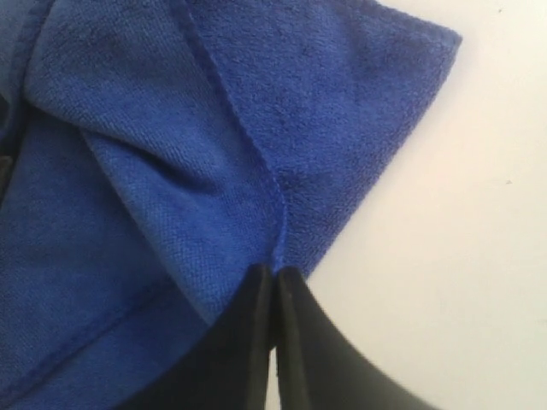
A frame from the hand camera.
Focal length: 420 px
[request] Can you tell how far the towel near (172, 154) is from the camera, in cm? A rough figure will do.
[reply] about 15 cm
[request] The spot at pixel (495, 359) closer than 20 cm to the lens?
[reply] yes
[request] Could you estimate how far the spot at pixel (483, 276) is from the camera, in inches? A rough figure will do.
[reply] about 6 in
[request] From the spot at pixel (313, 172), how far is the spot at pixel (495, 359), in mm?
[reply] about 87 mm
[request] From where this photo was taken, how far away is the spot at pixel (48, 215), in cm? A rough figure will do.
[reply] about 17 cm
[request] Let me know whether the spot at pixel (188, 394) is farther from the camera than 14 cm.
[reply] no
